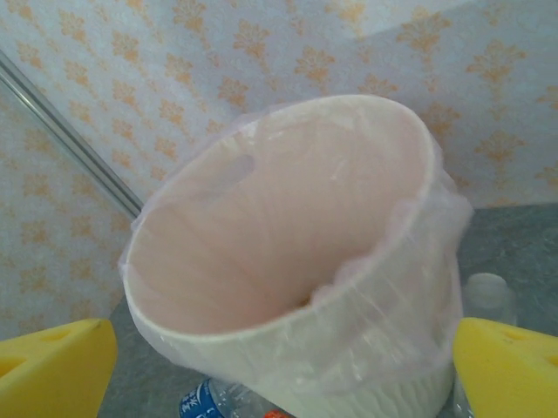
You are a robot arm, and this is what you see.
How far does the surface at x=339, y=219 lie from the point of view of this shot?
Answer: 16.7in.
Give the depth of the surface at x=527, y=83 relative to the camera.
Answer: 16.0in.
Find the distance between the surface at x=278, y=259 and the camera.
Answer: 17.7in.
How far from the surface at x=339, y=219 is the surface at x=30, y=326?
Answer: 25.5in.
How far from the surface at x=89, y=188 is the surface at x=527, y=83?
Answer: 32.9in.
